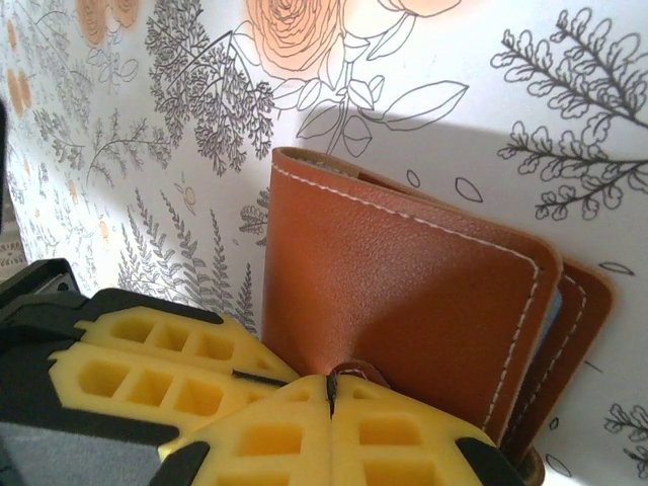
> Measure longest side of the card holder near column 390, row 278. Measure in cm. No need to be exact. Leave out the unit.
7
